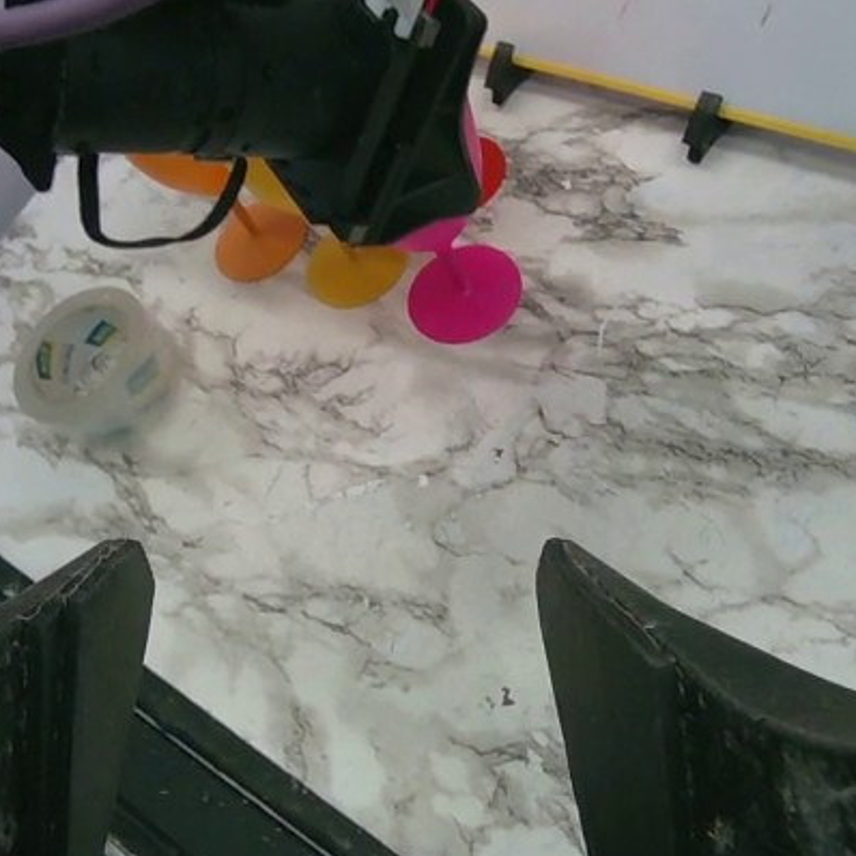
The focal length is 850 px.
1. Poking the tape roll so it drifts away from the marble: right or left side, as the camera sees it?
Right
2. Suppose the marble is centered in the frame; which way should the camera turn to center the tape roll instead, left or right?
Left
